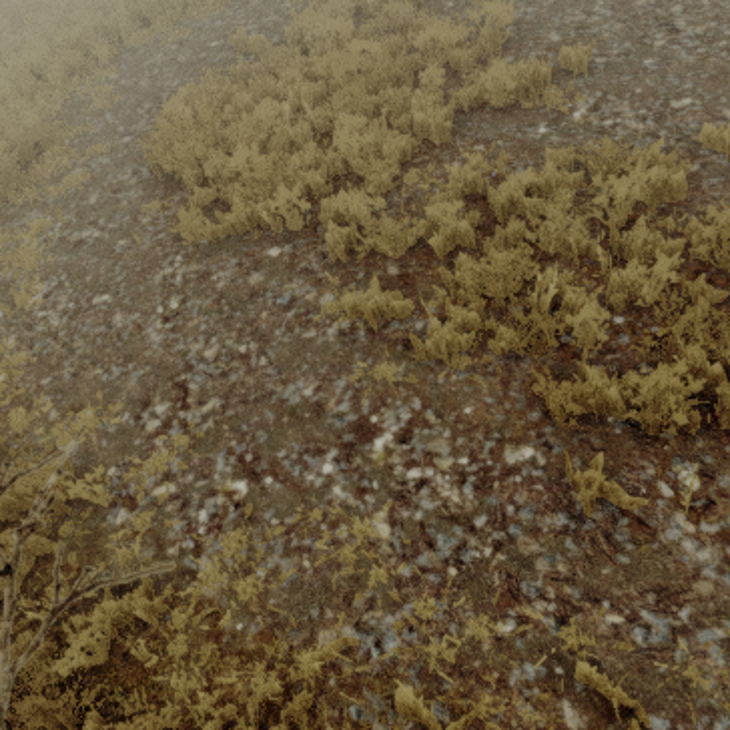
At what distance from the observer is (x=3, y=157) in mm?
9443

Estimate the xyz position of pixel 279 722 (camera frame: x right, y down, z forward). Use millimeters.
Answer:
(-581, 2220, 4300)

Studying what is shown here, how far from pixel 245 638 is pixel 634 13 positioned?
30.8ft

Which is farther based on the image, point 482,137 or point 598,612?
point 482,137

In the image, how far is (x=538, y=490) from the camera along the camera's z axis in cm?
503

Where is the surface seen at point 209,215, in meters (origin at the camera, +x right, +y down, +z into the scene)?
(-2.05, -1.97, 8.01)

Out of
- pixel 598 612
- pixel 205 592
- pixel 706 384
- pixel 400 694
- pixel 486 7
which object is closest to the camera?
pixel 400 694

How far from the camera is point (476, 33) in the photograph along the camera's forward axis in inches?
386

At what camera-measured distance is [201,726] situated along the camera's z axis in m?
4.13

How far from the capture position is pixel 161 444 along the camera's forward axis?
5805mm

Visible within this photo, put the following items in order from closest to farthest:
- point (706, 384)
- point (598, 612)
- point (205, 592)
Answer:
point (598, 612) < point (205, 592) < point (706, 384)

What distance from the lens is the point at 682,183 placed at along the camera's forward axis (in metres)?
6.48

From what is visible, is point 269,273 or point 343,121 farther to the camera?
point 343,121

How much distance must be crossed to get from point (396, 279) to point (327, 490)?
2.40 m

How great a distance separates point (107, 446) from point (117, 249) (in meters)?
3.15

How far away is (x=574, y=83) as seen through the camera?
8358 millimetres

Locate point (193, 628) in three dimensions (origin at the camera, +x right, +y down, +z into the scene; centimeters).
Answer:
(-127, 187, 473)

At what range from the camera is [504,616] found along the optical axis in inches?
178

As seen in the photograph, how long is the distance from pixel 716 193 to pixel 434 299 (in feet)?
9.39

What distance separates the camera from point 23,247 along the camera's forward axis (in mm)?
8381

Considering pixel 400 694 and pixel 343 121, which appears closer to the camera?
pixel 400 694

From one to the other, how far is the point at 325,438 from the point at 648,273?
2.96 m

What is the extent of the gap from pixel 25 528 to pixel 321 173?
5.96m
